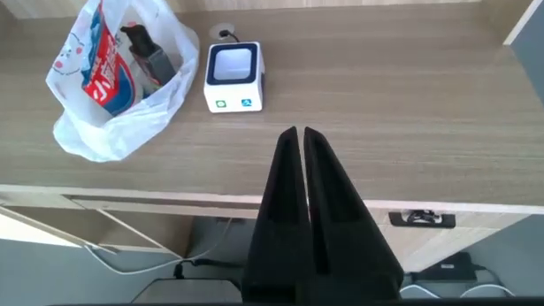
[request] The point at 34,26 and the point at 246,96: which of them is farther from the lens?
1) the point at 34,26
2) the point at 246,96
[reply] 1)
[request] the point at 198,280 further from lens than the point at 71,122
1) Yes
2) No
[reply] 1)
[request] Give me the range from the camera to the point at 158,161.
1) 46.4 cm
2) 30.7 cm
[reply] 1)
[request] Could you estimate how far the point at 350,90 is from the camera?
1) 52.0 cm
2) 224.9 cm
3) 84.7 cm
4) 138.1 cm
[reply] 1)
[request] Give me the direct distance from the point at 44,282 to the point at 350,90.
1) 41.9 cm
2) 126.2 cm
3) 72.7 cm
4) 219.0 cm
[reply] 2)
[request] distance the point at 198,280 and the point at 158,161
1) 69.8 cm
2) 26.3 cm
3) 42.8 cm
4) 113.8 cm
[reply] 1)
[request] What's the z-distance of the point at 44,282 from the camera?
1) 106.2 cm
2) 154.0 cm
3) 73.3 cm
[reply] 1)
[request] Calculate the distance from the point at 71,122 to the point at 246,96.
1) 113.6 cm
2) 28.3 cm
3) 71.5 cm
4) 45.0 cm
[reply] 2)
